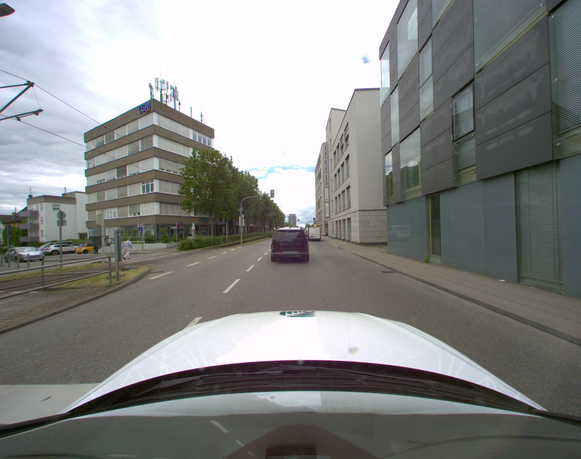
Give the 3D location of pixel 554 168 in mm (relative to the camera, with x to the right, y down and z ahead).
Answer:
(5880, -1332, 4924)

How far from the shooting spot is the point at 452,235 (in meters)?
8.14

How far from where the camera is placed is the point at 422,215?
398 inches

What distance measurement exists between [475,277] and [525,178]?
290cm

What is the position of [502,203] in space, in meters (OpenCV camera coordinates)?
(5.82, -0.68, 6.08)

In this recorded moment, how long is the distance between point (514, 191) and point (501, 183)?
374mm

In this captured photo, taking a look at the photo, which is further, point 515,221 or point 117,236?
point 117,236

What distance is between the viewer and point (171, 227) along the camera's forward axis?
1322 inches

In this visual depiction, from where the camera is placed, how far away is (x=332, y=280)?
6691 millimetres

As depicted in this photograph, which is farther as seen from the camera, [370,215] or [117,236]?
[370,215]

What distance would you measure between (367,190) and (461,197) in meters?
13.1

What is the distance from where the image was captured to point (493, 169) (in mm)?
6167

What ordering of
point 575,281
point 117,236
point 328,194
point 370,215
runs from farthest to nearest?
point 328,194
point 370,215
point 117,236
point 575,281

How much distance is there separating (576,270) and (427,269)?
3.76 meters

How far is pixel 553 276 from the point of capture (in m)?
4.96

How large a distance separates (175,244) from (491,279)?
29.8 m

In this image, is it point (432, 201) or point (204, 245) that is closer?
point (432, 201)

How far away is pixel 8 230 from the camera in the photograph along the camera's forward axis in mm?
54798

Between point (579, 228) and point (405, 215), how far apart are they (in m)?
7.24

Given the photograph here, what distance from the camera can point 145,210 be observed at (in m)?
33.2

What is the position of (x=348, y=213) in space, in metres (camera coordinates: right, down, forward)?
(6.13, -1.72, 24.79)

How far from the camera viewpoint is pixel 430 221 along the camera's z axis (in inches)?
382

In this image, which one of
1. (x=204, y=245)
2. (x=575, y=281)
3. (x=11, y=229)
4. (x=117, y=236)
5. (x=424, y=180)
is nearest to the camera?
(x=575, y=281)
